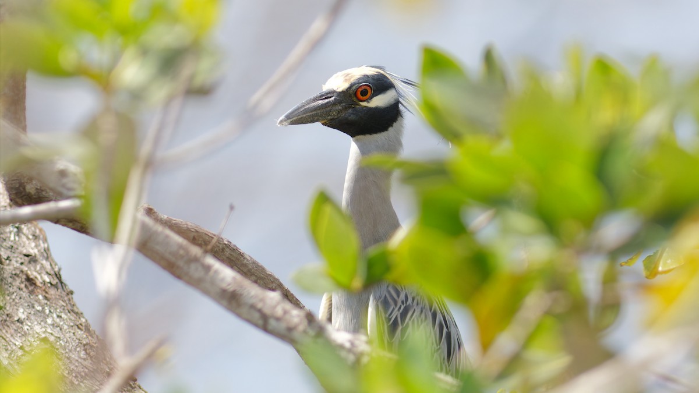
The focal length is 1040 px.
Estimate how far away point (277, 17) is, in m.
1.461
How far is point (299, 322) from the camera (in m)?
0.607
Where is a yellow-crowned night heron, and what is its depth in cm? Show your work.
Position in the image: (374, 208)
Edge pixels: (346, 70), (443, 370)
Size in the image = √((443 - 346)² + (370 - 70)²) = 315 px
Real size ≈ 33.0 cm
Distance from the camera = focal length × real size / size in the image = 1040 × 33.0 / 315 = 109.0 cm
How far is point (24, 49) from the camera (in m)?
0.592
